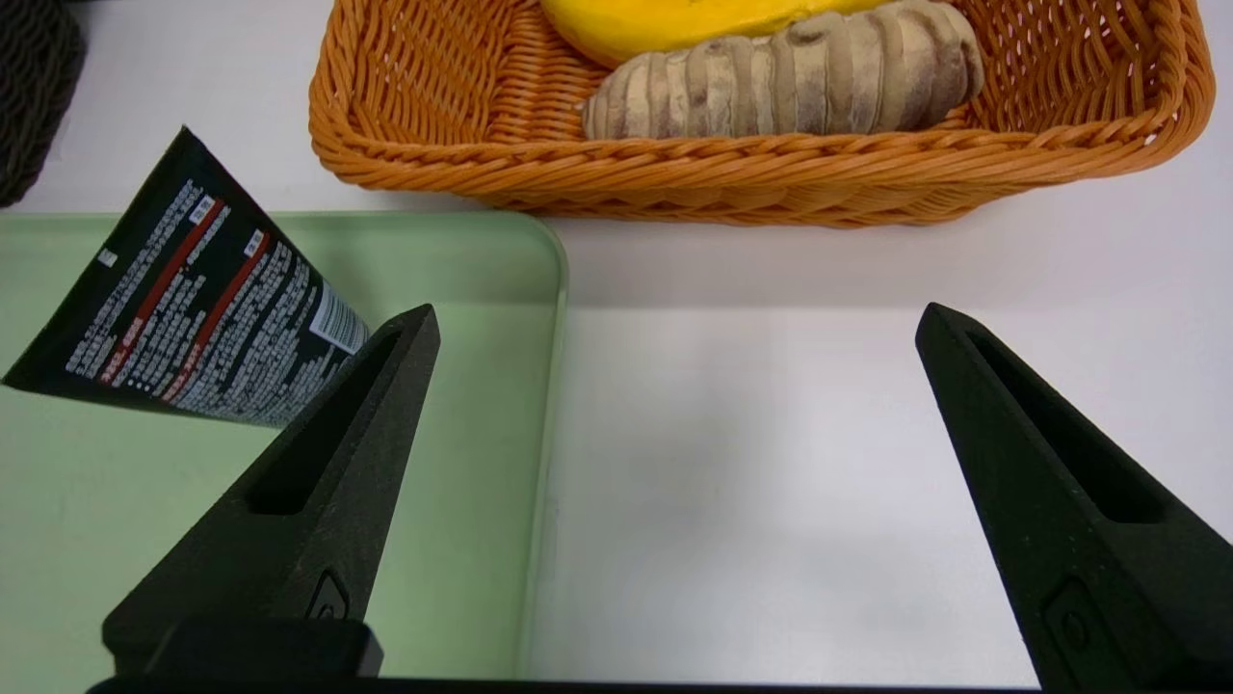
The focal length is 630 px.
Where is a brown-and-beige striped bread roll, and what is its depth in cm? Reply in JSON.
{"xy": [871, 70], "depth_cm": 21.9}
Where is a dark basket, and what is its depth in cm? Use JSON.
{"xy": [40, 35], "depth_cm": 35.0}
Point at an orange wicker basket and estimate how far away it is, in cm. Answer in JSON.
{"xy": [451, 80], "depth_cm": 28.9}
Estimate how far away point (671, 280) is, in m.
0.286
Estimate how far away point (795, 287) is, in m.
0.279
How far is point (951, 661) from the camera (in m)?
0.220
